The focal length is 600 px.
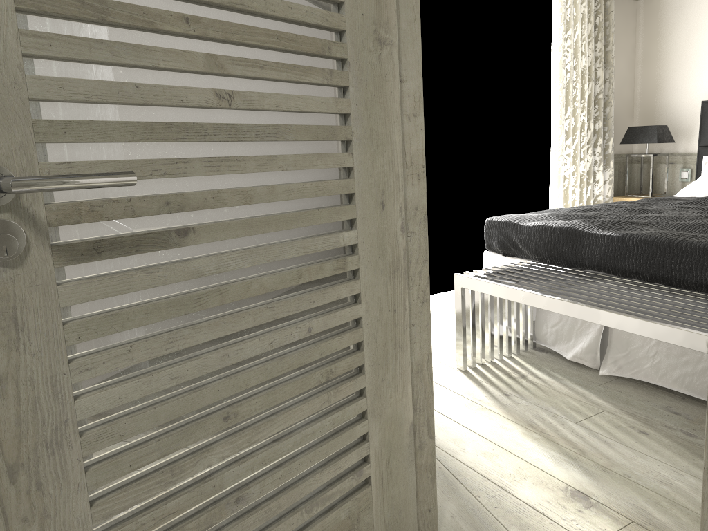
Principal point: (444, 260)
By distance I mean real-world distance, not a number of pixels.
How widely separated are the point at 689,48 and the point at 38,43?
5996 mm

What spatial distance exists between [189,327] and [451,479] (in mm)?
1446

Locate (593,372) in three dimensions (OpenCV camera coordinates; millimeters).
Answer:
(834, 624, 3384)

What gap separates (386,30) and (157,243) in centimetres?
84

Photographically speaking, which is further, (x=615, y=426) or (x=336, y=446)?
(x=615, y=426)

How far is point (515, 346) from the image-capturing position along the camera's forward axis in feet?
12.2

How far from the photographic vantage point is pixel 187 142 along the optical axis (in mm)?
1165

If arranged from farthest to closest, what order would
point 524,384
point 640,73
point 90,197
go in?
1. point 640,73
2. point 524,384
3. point 90,197

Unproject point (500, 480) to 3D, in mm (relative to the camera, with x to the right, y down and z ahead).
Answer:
(215, 841, 2318)

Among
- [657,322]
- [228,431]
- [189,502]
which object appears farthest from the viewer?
[657,322]

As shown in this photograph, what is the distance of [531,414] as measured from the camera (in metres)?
2.88

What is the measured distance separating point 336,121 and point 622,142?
5.03 m

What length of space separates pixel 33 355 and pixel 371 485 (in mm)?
993

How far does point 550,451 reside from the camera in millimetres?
2523

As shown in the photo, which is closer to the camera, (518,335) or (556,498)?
(556,498)

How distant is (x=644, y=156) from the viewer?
20.9ft

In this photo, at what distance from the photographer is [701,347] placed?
7.31ft

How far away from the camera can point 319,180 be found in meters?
1.47

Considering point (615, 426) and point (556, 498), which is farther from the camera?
point (615, 426)

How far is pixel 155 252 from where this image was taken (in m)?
1.13

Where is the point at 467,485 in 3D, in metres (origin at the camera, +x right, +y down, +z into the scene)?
(0.08, 0.85, 2.29)

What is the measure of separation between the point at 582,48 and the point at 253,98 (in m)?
5.02

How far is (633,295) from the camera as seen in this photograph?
9.23 ft
